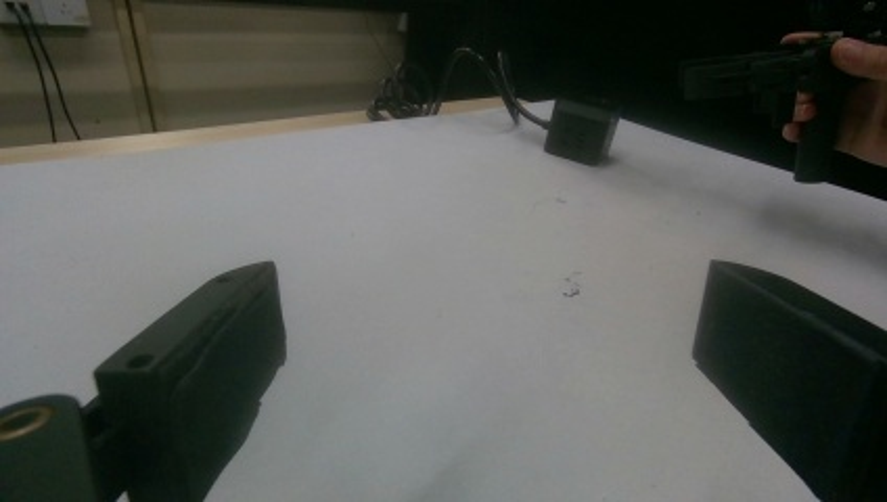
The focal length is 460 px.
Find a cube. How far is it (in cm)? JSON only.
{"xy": [580, 130], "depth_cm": 45.1}
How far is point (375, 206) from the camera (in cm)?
32.9
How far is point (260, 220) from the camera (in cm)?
29.1
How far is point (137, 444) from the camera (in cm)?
5.6
